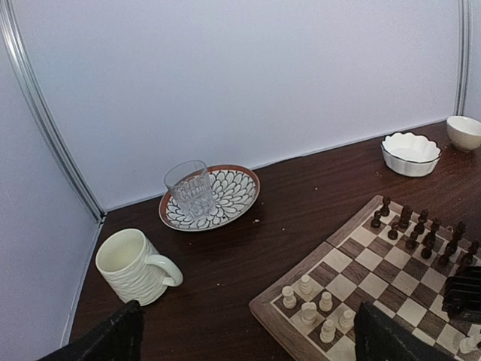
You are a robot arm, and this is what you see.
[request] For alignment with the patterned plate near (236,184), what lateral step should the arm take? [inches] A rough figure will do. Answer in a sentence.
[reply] The TCP must translate sideways to align with the patterned plate near (236,184), by 1 inch left.
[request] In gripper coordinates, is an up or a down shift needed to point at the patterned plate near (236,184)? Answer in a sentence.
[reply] In the gripper's frame, pointing straight at the patterned plate near (236,184) requires the gripper to move down.
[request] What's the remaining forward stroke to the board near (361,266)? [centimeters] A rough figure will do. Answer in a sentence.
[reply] The axial distance from the jaws to the board near (361,266) is 17 centimeters.
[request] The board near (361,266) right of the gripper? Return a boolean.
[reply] True
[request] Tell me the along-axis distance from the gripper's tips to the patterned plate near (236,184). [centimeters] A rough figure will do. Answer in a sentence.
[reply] Depth-wise, along the approach, the patterned plate near (236,184) lies in front of the fingers by 43 centimeters.
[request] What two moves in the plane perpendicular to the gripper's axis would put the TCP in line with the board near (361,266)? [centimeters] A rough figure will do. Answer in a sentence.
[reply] To center the board near (361,266) on the tool axis, the gripper moves 15 centimeters right and 13 centimeters down.
